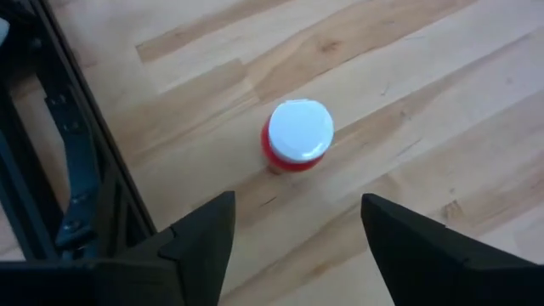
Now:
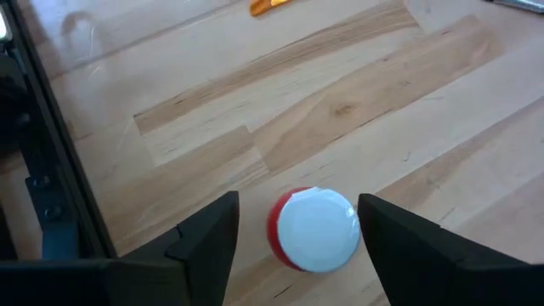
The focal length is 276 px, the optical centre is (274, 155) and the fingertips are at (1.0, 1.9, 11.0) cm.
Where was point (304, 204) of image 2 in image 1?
[293, 107]
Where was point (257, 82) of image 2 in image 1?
[250, 17]
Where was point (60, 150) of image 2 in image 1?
[72, 74]
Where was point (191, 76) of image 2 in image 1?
[188, 10]
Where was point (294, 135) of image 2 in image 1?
[283, 68]
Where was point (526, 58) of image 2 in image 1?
out of view
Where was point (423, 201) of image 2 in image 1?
[396, 130]
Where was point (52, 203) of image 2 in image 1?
[70, 119]
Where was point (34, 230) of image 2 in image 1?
[55, 146]
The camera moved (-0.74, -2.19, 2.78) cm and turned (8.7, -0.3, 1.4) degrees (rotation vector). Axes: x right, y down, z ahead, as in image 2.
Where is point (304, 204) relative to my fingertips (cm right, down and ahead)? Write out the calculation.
Match in image 1: (293, 107)
Lens distortion: small
Without the rotation = (293, 107) rotated by (-8.7, 0.3, -1.4) degrees = (294, 149)
Shift in y = 149 − 204 = -55 px
Pixels from centre = 149 − 155 = -6 px
Depth = (focal length × move down − pixels from centre × move ahead) / shift = (276 × (-2.19) − (-6) × 2.78) / (-55) = (-604.44 − (-16.68)) / (-55) = -587.76 / (-55) = 10.7 cm
Right of the camera = (x − centre x) × depth / focal length = (304 − 274) × 10.7 / 276 = 1.2 cm
Down from the camera = (y − centre y) × depth / focal length = (204 − 155) × 10.7 / 276 = 1.9 cm
From the fingertips = (right, down, depth) − fingertips = (1.2, 1.9, 10.7) − (1.0, 1.9, 11.0) = (0.2, 0.0, -0.3) cm
If I closed now, would that point be between the fingertips? yes
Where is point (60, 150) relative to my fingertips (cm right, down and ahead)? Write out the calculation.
Match in image 1: (72, 74)
Lens distortion: small
Without the rotation = (72, 74) rotated by (-8.7, 0.3, -1.4) degrees = (79, 123)
Shift in y = 123 − 150 = -27 px
Pixels from centre = 123 − 155 = -32 px
Depth = (focal length × move down − pixels from centre × move ahead) / shift = (276 × (-2.19) − (-32) × 2.78) / (-27) = (-604.44 − (-88.96)) / (-27) = -515.48 / (-27) = 19.1 cm
Right of the camera ≈ -15.0 cm
Down from the camera ≈ -0.3 cm
From the fingertips = (right, down, depth) − fingertips = (-15.0, -0.3, 19.1) − (1.0, 1.9, 11.0) = (-16.0, -2.2, 8.1) cm
If I closed now, would that point be between the fingertips? no
